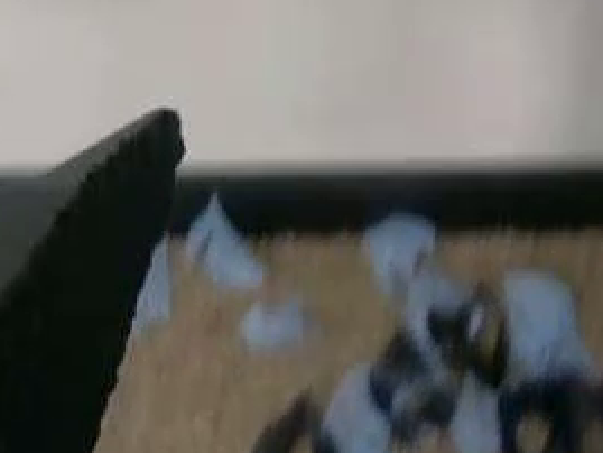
Is the surface at (256, 301) less than 100 cm from the camera? Return a boolean. True
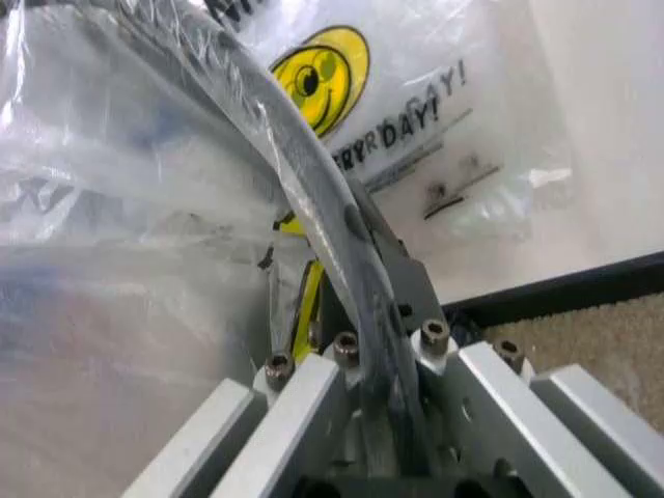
Is the surface at (518, 284) less than 80 cm from the camera? Return a boolean. True
